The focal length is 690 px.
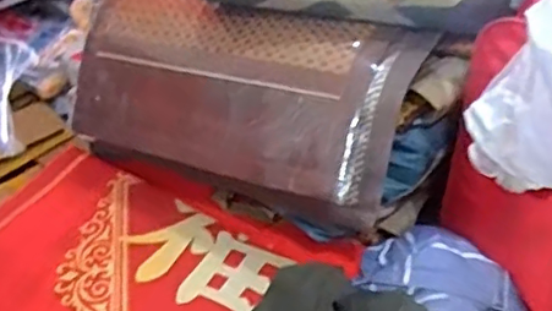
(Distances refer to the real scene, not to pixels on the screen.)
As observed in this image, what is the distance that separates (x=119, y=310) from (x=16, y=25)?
5.181 feet

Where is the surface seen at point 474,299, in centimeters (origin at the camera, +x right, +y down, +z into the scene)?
(24.0, 17.4, 82.6)

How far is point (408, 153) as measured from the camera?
0.838m

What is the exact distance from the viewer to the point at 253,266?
3.069 ft

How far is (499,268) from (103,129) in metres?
0.617

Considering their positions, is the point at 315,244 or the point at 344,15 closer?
the point at 344,15

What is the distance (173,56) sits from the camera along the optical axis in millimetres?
948

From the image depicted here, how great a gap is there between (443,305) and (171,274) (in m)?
0.363

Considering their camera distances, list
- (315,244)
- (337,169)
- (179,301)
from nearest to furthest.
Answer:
1. (337,169)
2. (179,301)
3. (315,244)

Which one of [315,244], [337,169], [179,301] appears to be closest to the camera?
[337,169]

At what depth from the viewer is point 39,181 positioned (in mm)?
1141

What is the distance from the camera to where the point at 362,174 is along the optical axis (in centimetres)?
81.7

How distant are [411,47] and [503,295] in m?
0.321

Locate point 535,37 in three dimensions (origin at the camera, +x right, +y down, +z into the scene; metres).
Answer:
(0.225, -0.102, 0.592)

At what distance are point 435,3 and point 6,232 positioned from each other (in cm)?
70.8

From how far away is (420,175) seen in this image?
2.831 ft

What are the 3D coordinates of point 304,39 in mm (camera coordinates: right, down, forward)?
(36, -148, 880)

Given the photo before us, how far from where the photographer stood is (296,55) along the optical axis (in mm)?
868

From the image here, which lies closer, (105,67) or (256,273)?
(256,273)

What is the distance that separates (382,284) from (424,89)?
0.252 metres

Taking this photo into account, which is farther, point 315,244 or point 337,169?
point 315,244

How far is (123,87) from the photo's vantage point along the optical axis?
1.040 meters

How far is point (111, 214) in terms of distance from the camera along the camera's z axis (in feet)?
3.387
